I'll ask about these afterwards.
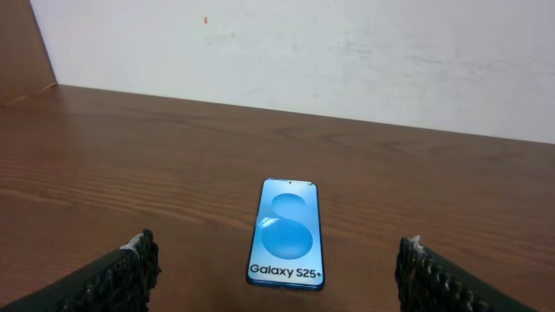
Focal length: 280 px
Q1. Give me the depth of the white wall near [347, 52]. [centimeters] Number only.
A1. 54.5

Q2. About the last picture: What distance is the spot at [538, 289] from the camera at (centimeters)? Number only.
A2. 28.6

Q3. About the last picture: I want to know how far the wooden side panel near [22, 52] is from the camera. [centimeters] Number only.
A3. 55.5

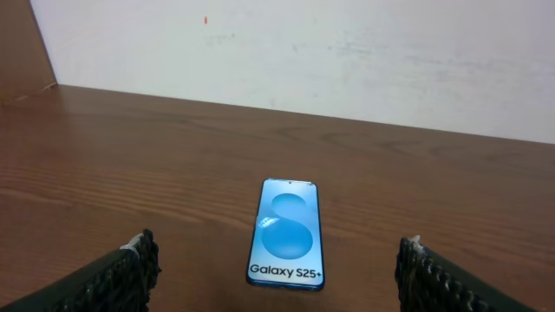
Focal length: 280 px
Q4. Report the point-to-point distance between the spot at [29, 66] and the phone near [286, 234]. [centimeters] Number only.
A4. 64.2

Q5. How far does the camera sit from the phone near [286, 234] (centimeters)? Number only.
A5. 30.9

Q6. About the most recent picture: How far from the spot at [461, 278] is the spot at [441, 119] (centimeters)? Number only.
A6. 61.8

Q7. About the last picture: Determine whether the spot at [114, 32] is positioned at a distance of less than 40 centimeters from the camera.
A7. no

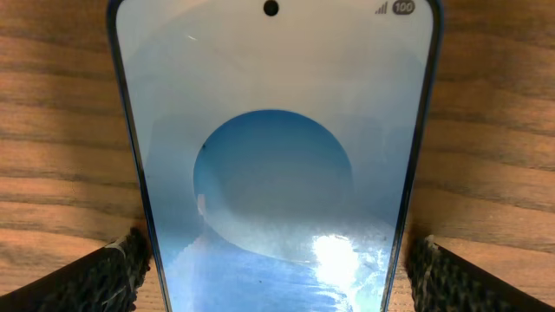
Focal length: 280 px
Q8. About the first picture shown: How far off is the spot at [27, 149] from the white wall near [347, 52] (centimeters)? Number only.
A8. 55.6

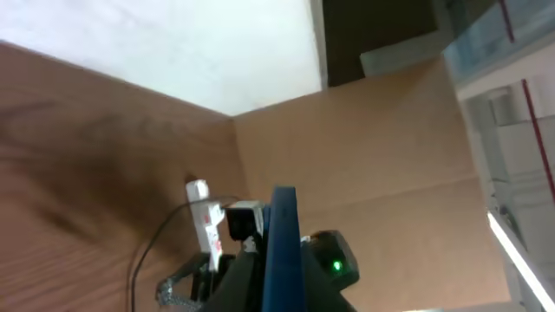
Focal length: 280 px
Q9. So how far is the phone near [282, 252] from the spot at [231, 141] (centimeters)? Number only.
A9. 98.8

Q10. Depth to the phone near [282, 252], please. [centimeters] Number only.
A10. 7.1

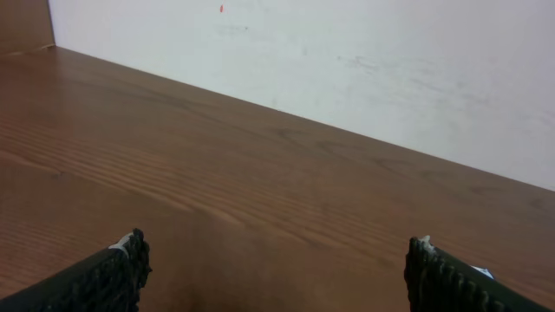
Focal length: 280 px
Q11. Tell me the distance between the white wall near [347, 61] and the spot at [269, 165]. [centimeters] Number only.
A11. 27.8

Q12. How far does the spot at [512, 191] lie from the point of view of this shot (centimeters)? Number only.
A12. 58.0

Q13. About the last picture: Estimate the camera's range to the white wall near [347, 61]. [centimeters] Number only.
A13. 55.4

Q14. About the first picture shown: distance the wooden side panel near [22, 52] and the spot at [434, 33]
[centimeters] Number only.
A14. 79.9

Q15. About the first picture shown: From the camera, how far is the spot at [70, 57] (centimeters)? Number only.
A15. 59.7

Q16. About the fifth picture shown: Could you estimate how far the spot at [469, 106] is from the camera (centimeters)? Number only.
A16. 56.9

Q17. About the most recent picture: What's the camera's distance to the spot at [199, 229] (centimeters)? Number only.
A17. 30.3

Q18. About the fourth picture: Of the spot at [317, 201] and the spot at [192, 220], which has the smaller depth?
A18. spot at [192, 220]

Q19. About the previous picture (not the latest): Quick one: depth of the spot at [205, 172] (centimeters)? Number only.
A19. 77.5

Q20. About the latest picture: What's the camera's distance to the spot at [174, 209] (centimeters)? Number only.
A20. 31.7

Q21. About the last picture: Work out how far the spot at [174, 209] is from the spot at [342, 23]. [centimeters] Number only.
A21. 43.8

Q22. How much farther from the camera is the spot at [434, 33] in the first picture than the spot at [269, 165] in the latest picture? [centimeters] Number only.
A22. 8.0

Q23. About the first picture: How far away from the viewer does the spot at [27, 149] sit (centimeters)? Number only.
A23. 41.3

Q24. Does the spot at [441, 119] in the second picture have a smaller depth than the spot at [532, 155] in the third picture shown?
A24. no

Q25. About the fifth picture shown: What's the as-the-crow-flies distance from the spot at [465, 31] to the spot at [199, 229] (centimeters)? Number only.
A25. 55.7

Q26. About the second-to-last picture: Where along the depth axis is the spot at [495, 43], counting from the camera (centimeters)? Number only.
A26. 231.6

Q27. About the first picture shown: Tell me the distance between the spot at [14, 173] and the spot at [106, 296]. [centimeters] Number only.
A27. 42.3

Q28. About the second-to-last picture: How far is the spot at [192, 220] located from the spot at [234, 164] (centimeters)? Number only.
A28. 37.9

